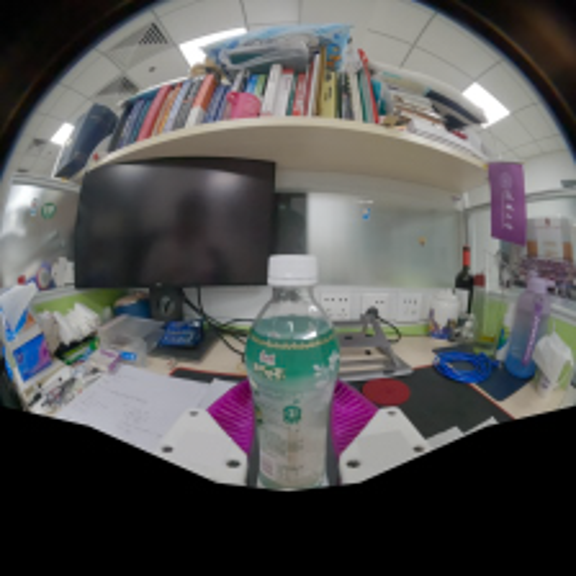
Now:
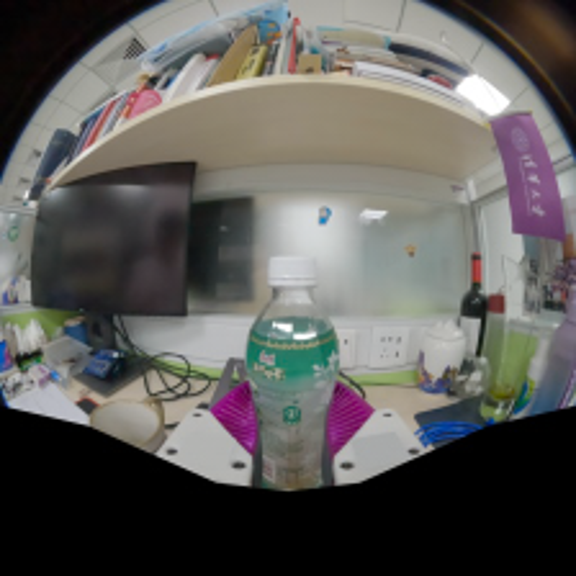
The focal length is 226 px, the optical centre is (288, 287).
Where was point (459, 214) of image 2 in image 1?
[455, 217]
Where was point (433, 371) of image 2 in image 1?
[440, 321]
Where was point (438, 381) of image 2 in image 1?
[443, 329]
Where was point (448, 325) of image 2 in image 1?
[448, 292]
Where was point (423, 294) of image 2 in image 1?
[429, 272]
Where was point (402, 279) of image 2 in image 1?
[416, 260]
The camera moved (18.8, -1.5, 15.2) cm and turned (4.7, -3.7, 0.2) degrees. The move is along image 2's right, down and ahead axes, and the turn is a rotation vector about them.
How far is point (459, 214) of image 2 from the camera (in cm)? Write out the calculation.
In image 1: (455, 217)
Lens distortion: too large to triangulate
Depth ≈ 40.7 cm
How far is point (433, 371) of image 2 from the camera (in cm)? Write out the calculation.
In image 1: (440, 321)
Lens distortion: too large to triangulate
Depth ≈ 31.7 cm
